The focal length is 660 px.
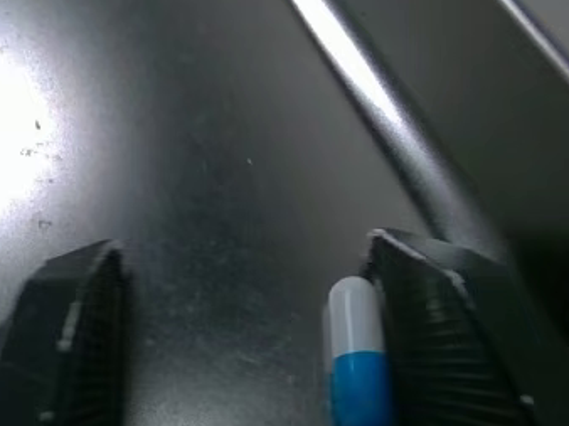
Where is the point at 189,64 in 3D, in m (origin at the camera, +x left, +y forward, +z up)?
(0.018, 0.121, 0.027)

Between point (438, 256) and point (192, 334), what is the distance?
36 millimetres

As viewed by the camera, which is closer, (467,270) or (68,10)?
(467,270)

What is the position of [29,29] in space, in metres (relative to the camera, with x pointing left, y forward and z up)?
(0.050, 0.123, 0.036)

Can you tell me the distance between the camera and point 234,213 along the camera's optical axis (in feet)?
0.346

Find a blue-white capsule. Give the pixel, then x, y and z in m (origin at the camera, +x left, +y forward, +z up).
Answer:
[352, 357], at (-0.009, 0.093, -0.020)

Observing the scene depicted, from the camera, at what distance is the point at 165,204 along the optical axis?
0.105 meters

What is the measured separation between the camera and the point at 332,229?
0.105 meters

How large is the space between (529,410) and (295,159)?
0.190 feet

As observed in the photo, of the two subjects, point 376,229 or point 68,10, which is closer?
point 376,229

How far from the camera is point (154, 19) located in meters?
0.126

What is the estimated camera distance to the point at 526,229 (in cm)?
10.0

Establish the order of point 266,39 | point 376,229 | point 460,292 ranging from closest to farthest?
point 460,292 < point 376,229 < point 266,39

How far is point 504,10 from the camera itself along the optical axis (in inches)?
3.99

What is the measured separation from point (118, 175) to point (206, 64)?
0.028 m

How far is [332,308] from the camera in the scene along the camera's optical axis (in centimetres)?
9.8

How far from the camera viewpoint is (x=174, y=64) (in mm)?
120
